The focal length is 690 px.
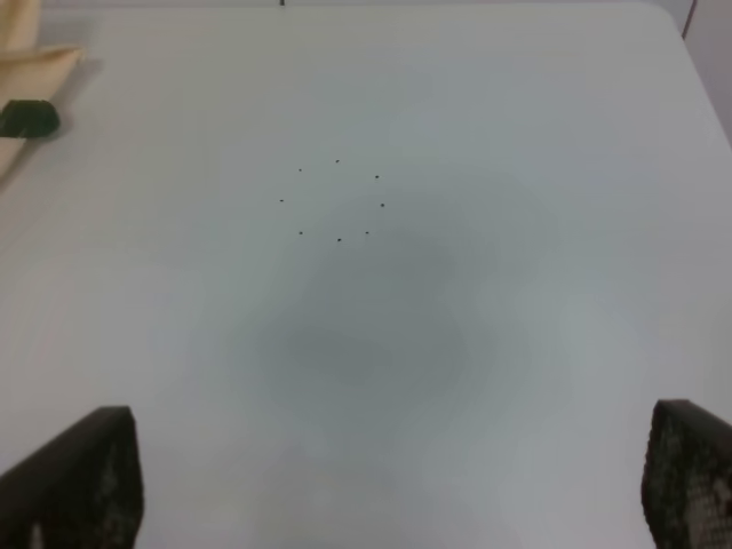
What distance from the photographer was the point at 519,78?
2.058ft

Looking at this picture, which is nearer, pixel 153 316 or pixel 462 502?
pixel 462 502

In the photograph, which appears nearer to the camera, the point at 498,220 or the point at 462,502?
the point at 462,502

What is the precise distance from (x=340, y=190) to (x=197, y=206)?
10.8 cm

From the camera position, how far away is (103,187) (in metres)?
0.54

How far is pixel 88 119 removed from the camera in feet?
1.94

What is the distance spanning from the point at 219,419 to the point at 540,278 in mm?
226

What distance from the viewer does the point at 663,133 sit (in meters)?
0.57

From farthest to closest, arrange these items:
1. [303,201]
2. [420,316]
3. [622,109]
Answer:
[622,109] > [303,201] > [420,316]

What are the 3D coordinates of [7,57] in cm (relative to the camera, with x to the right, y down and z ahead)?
(-30.9, -18.6, 60.1)

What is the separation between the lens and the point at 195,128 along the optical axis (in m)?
0.58

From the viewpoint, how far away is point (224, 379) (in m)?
0.42

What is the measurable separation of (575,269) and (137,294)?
0.29m

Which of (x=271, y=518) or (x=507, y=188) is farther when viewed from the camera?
(x=507, y=188)

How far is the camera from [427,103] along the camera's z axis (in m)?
0.60

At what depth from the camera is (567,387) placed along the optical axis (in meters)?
0.41

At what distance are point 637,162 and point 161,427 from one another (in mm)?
397

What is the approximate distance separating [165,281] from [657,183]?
36.7 centimetres

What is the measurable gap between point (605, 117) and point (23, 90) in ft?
1.62

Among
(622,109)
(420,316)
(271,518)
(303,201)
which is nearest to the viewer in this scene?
(271,518)

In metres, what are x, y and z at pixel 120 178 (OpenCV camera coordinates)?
(-0.191, -0.075, 0.542)

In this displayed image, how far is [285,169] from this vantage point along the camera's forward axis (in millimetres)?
549

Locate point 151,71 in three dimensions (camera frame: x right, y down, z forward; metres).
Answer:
(-0.197, -0.185, 0.637)
